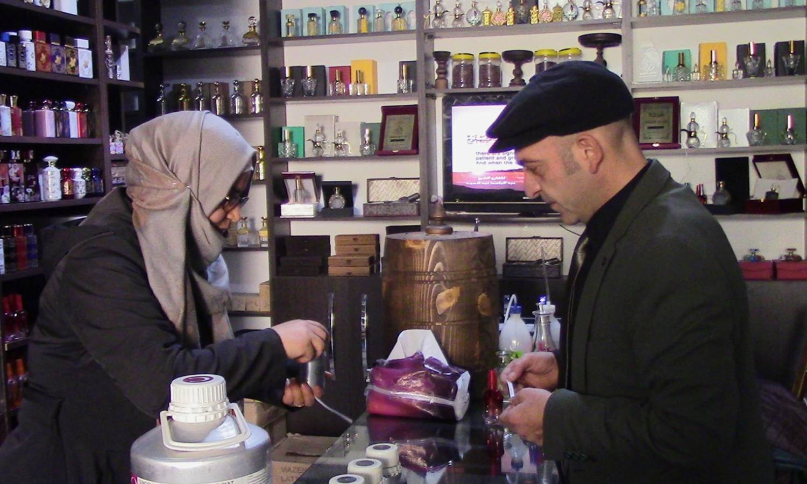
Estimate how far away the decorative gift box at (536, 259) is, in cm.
444.1
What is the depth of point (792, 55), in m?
4.117
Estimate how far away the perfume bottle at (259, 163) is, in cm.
477.7
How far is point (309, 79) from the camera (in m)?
4.707
